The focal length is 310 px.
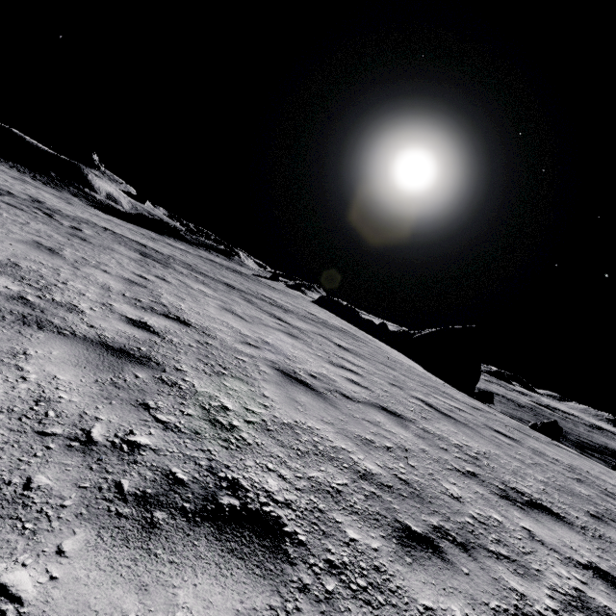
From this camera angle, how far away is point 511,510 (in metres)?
3.44

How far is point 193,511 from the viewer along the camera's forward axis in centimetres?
167

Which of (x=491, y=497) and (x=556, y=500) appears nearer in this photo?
(x=491, y=497)

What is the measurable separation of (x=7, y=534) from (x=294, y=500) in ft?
4.82

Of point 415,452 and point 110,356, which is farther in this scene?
point 415,452

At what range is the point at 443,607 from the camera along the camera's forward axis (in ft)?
5.76

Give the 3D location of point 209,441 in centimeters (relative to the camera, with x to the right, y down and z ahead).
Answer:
(-75, 101, 234)

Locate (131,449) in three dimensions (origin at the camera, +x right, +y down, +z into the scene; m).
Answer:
(-1.10, 0.88, 1.92)

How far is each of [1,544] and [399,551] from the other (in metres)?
2.11

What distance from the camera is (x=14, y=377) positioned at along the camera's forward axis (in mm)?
2100

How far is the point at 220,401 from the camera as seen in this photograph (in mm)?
3043

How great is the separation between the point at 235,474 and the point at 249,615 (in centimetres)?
86

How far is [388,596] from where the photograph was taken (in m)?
1.67

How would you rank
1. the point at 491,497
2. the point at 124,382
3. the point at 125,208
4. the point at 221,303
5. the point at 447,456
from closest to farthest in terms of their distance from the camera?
the point at 124,382 → the point at 491,497 → the point at 447,456 → the point at 221,303 → the point at 125,208

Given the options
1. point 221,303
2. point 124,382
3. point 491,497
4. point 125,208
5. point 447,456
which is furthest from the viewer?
point 125,208

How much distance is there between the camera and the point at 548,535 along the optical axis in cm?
321

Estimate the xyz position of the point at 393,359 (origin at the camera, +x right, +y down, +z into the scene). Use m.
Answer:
(4.05, 2.45, 14.64)

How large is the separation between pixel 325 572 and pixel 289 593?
28 centimetres

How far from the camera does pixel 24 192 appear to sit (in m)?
16.8

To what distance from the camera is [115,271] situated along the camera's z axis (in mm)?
6980

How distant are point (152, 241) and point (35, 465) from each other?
2611 centimetres

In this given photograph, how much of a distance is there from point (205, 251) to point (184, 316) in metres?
39.5

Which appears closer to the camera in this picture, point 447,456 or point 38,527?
point 38,527
